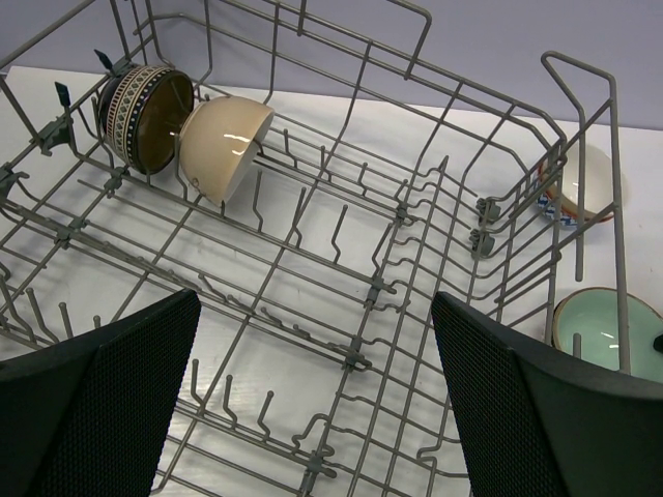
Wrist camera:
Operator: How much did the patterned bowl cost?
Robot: Can't tell from the photo.
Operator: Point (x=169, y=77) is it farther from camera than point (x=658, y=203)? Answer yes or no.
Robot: No.
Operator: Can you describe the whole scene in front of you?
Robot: A large grey wire rack, like one from a dishwasher, stands on a white surface against a pale purple-grey background. A patterned dark bowl and a cream bowl are tilted in its back left corner, while a white bowl and a pale green one sit outside it on the right. Two dark, textured gripper fingers reach in from the bottom of the view.
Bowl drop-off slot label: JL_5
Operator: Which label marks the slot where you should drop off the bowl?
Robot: The bowl should go to the slot labelled JL_5.
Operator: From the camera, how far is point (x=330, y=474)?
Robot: Around 33.8 cm.
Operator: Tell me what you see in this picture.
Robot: A grey wire dish rack holds two bowls at its far left, with two more bowls on the white surface to the right and dark gripper fingers in the foreground.
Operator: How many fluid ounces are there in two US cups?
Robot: Two US cups equal 16 US fluid ounces.
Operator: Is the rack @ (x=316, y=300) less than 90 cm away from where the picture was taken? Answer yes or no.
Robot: Yes.
